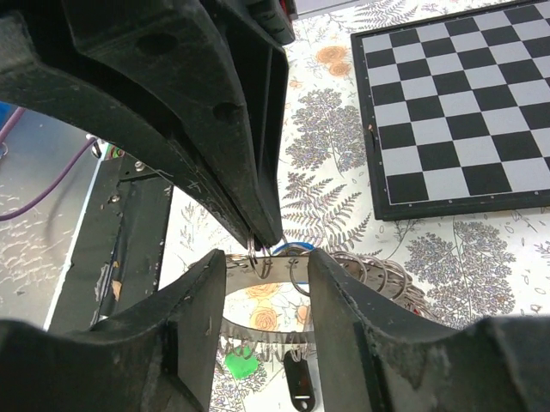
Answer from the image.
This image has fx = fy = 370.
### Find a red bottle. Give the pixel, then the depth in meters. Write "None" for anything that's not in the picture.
None

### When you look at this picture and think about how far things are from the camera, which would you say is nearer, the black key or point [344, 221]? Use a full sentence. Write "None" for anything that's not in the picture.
Out of the black key and point [344, 221], closest to the camera is the black key.

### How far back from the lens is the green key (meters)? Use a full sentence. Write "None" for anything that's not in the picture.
Relative to the camera, the green key sits at a depth of 0.321 m.

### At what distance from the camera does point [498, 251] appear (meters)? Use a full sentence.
The image puts point [498, 251] at a depth of 0.330 m.

